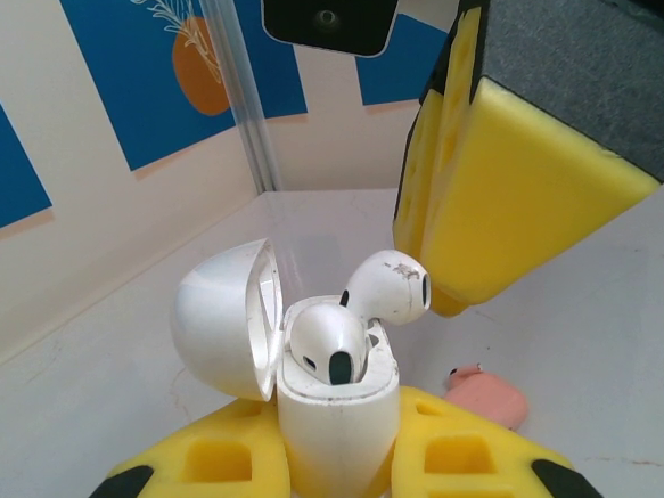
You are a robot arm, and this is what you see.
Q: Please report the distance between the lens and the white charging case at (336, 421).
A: 6.5 centimeters.
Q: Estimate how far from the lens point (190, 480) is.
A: 6.6 centimeters.
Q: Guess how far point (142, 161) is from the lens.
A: 67.0 centimeters.
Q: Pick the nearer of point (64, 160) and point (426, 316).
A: Point (426, 316).
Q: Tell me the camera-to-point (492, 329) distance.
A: 37.2 centimeters.
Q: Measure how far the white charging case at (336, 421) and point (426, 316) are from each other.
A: 35.4 centimeters.
